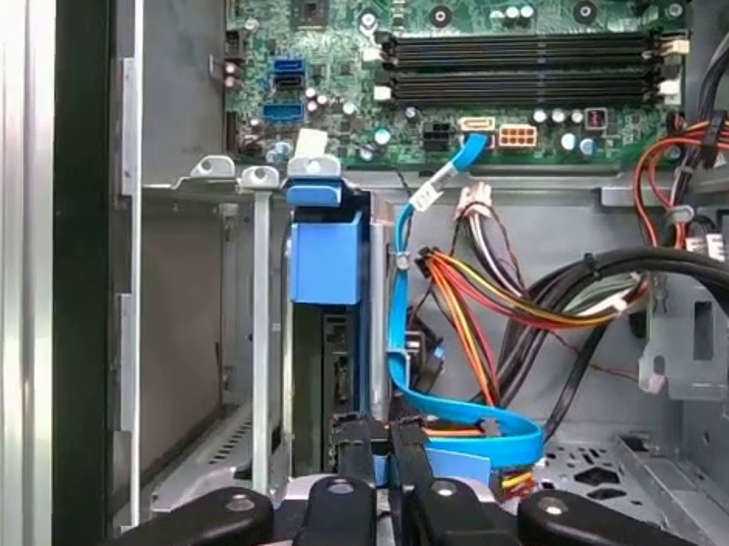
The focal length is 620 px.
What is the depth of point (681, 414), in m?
0.33
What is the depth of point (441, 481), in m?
0.12
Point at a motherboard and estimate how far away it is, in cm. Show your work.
Pixel: (416, 5)
Edges: (227, 6), (687, 6)
Size in the image = 687 - 227 = 460 px
Actual size ~ 24.6 cm
Depth = focal length * actual size / size in the image = 620 * 24.6 / 460 = 33.2 cm
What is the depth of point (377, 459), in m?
0.15
